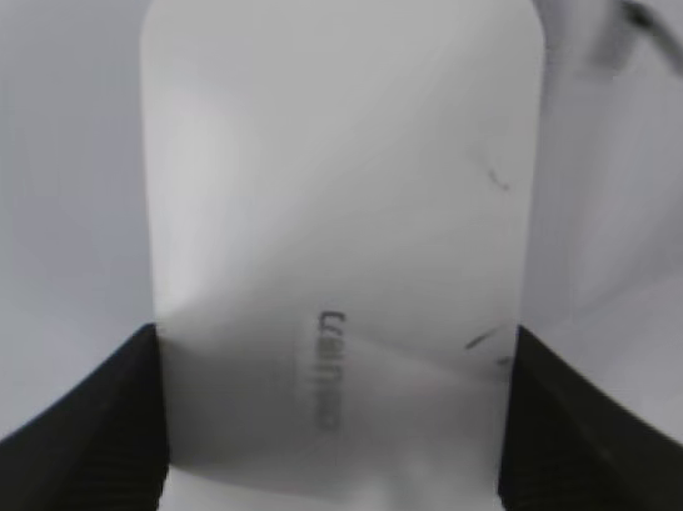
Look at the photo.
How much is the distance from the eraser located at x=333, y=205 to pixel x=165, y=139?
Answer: 2.8 centimetres
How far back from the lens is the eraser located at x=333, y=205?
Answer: 9.3 centimetres
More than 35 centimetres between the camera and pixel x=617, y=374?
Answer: No
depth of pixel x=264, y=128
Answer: 9.1 centimetres
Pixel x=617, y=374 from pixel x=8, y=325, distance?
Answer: 14.2 centimetres
